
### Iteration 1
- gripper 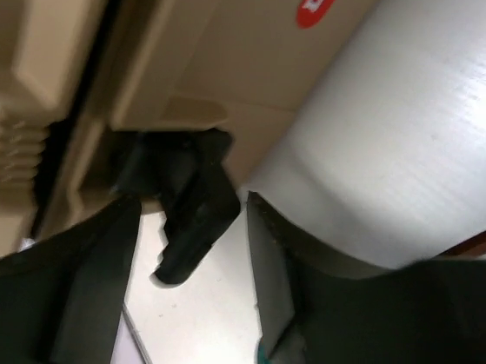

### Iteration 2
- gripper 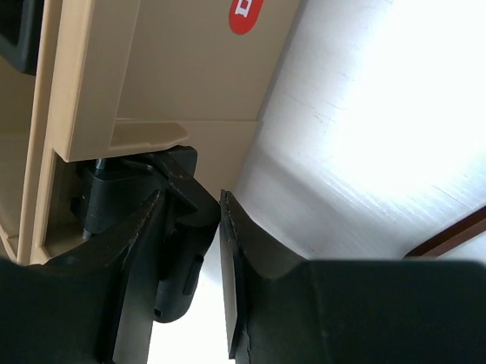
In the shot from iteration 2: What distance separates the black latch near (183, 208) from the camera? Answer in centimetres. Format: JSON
{"value_cm": 13}
